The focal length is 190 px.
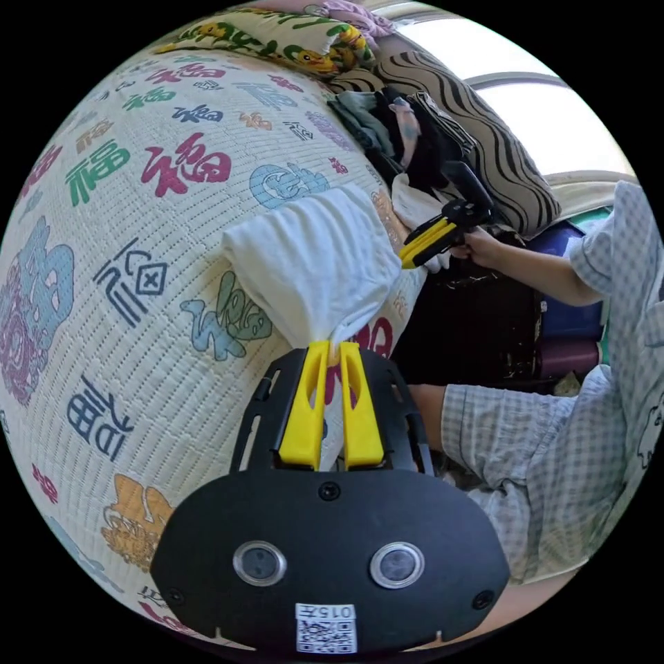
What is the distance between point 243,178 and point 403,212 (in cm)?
35.3

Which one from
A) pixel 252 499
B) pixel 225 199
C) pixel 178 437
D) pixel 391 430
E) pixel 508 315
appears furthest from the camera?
pixel 508 315

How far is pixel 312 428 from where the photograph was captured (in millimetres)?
70

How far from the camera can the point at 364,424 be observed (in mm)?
71

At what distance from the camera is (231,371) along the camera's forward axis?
0.469ft

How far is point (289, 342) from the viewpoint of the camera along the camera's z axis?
0.584 feet

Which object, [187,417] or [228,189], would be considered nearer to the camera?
[187,417]

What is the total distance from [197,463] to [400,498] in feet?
0.511

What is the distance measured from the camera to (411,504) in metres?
0.040

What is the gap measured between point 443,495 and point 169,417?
0.551ft

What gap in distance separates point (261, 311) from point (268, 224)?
74 mm

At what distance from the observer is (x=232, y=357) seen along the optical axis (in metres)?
0.144

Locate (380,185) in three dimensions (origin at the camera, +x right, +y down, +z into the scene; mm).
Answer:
(103, -345, 347)

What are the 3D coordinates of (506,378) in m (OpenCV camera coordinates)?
(0.678, 0.154, 0.573)

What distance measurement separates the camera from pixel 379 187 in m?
0.340

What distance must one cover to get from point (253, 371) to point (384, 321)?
7.75 inches

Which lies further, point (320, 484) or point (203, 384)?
point (203, 384)

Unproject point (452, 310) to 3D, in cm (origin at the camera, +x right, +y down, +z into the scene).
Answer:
(39.3, -9.4, 57.5)

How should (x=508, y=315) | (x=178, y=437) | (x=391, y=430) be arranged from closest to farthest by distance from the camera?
(x=391, y=430), (x=178, y=437), (x=508, y=315)

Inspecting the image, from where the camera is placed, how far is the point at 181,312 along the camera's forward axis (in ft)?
0.390

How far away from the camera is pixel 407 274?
0.349 m

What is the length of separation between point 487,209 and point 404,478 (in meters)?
0.336
